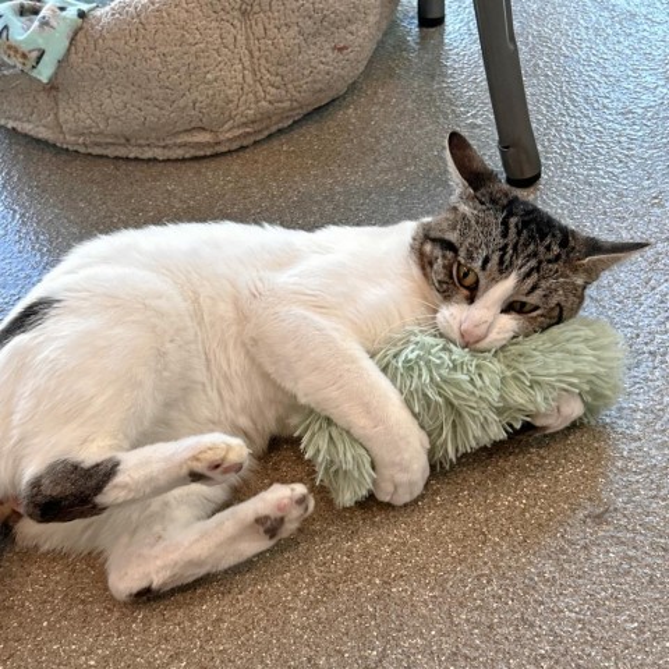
3D distance between the spot at (78, 467) and the green plush toy located at (473, 396) (millimetres) ... 267
the spot at (317, 357) / the spot at (463, 535) distance (millimetres) ... 159
the green plush toy depth from viewpoint (millimetres) ... 870
the spot at (317, 357) depth value (millimetres) ... 892
